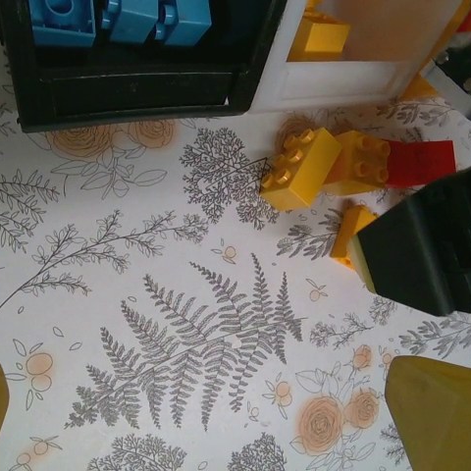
Quick one: tapping the orange-yellow Lego brick at pixel <290, 186> to move it nearer the red lego at pixel <417, 164>. left or right side, as seen in the image?
left
If this photo were flipped horizontally, would the orange-yellow Lego brick at pixel <290, 186> appear on the left or right side of the gripper?
left
Using clock directions with 12 straight ahead, is the red lego at pixel <417, 164> nearer 9 o'clock or 3 o'clock for someone in front of the camera facing it?
9 o'clock
If the square yellow brick at pixel <356, 218> were slid sideways to the farther side edge of the photo, which edge would it reach, left or right?
left
